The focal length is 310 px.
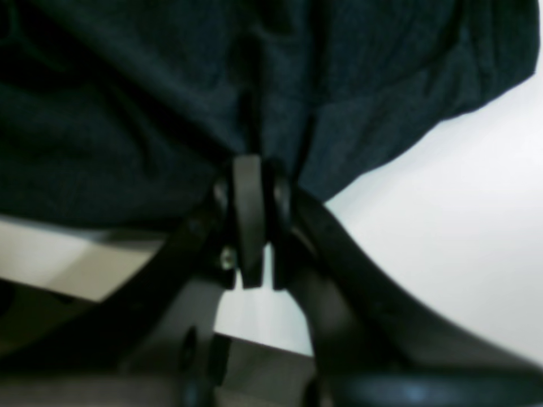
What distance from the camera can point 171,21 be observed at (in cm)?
13.6

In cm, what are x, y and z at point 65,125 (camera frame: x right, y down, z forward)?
(-9.6, -3.6, 14.1)

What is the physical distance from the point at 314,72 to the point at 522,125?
0.304 ft

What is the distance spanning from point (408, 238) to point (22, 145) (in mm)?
184

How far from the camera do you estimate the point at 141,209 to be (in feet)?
0.45

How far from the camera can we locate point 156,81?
132 millimetres

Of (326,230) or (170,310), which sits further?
(326,230)

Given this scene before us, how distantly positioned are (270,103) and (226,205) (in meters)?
0.06

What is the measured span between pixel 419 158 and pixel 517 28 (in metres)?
0.07

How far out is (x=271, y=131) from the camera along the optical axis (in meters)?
0.13

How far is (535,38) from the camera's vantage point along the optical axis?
13.2cm

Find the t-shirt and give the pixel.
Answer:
(126, 85)

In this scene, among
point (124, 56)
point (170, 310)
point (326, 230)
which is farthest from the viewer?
point (124, 56)

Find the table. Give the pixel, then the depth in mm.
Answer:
(494,226), 136 mm

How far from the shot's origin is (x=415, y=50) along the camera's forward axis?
139 millimetres

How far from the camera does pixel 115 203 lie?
0.14m

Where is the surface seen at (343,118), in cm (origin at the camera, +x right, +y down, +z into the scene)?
(3.1, -3.7, 13.7)

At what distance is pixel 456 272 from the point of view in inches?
5.38

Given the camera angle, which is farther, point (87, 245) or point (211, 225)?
point (87, 245)
